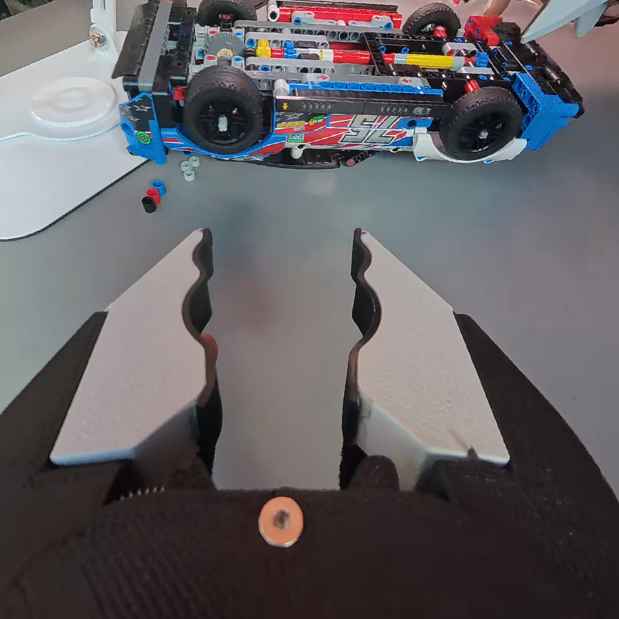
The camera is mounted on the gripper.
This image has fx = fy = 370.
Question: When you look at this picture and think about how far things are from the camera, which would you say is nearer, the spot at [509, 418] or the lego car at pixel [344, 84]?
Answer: spot at [509, 418]

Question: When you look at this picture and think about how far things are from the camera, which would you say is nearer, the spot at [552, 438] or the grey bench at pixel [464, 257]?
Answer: spot at [552, 438]

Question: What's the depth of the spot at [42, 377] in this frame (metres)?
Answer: 0.073

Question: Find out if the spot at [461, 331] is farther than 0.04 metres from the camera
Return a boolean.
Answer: true

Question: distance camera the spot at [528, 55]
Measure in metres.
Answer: 0.238

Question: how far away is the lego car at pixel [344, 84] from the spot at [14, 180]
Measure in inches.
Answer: 8.7

